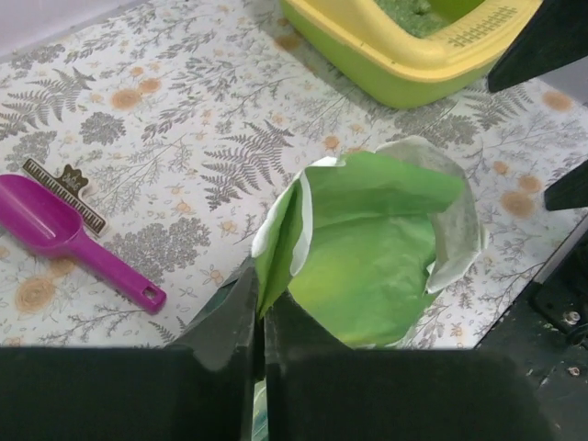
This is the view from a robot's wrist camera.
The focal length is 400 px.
- does point [484, 217] sit further than 37 centimeters away from the lens
- yes
- Say which is nearer to the lens: point [420, 20] or point [80, 57].
- Point [80, 57], I think.
- How far away from the viewer does point [211, 254] sit, in centimetres? No need to be exact.
- I'd estimate 43 centimeters.
- distance camera point [50, 260]
Give it in centimetres. No need to be exact.
- 41 centimeters from the camera.
- I'd like the distance from the camera to point [80, 140]. Give it in centimetres. No need to be exact.
- It's roughly 49 centimeters from the lens.
- Give me the range from the camera to point [374, 35]. Give it in centimetres. No need to be exact.
- 49 centimeters from the camera.
- Find the real distance, not the image one, between point [374, 35] and point [80, 140]. Give it in centimetres. No need to be exact.
- About 39 centimeters.
